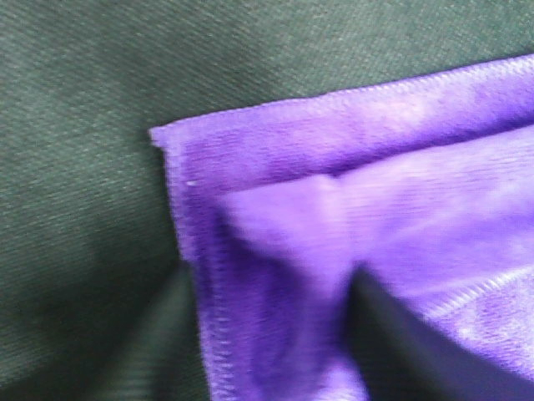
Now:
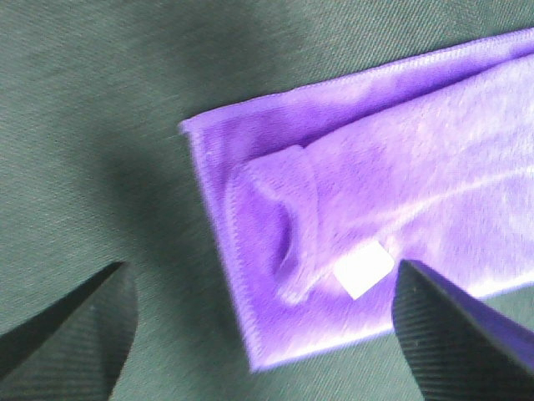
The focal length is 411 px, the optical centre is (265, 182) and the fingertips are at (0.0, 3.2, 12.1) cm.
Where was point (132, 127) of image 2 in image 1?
[68, 135]
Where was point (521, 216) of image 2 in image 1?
out of view
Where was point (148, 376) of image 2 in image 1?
out of view
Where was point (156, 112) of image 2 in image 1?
[109, 114]
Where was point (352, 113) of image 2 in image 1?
[412, 136]
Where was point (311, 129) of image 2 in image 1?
[351, 157]
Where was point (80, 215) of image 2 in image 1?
out of view
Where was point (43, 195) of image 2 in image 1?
out of view
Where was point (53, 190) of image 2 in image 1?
out of view
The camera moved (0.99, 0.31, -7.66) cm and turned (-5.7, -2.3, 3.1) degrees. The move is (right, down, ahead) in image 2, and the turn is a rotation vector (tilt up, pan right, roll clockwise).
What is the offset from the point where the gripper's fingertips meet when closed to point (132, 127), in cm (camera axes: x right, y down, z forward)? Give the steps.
In image 1: (68, 135)
Lens distortion: small
With the camera's turn undone = (68, 135) rotated by (5.7, 2.3, -3.1) degrees = (82, 105)
Disparity in x = 82 - 132 = -50 px
Pixels from centre = 82 - 265 = -183 px
Depth = (focal length * move right - pixels from centre * move ahead) / disparity = (411 * 0.99 - (-183) * (-7.66)) / (-50) = (406.89 - 1401.78) / (-50) = -994.89 / (-50) = 19.9 cm
Right of the camera = (x - centre x) * depth / focal length = (132 - 265) * 19.9 / 411 = -6.4 cm
Down from the camera = (y - centre y) * depth / focal length = (127 - 182) * 19.9 / 411 = -2.7 cm
Offset = (right, down, depth) - fingertips = (-6.4, -2.7, 19.9) - (0.0, 3.2, 12.1) = (-6.4, -5.9, 7.8) cm
Would the fingertips close on that exact spot? no
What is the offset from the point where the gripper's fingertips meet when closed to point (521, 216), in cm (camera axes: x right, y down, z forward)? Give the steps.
In image 1: out of view, so can't triangulate
Depth by eye ~ 23.7 cm
Right of the camera ~ 14.6 cm
Down from the camera ~ 2.0 cm
Offset = (right, down, depth) - fingertips = (14.6, 2.0, 23.7) - (0.0, 3.2, 12.1) = (14.6, -1.2, 11.6) cm
Would the fingertips close on that exact spot? no
